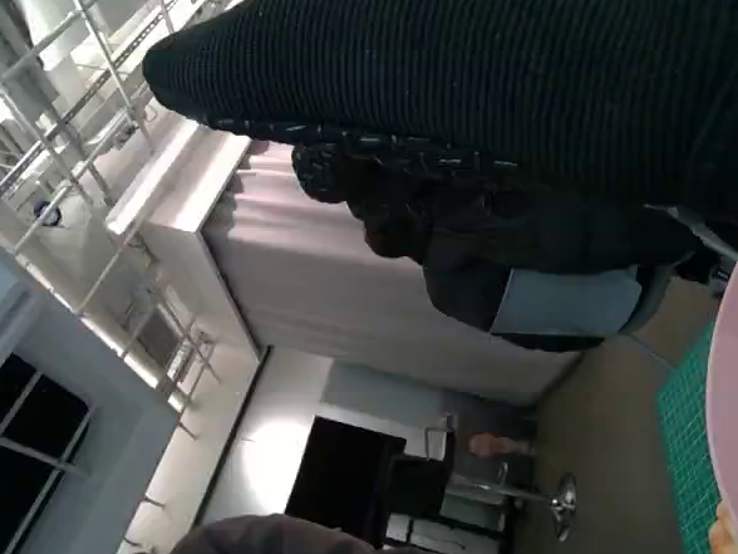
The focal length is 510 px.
depth reading for the spot at (x=311, y=73) (centimeters): 6.7
the spot at (x=572, y=187) camera distance (centimeters): 6.1
estimated depth of the spot at (x=422, y=54) (centimeters): 6.0
the spot at (x=217, y=45) z-depth (centimeters): 7.3
the spot at (x=426, y=135) z-depth (centimeters): 6.4
the spot at (x=325, y=81) camera depth (centimeters): 6.7
the spot at (x=402, y=77) observed depth (centimeters): 6.2
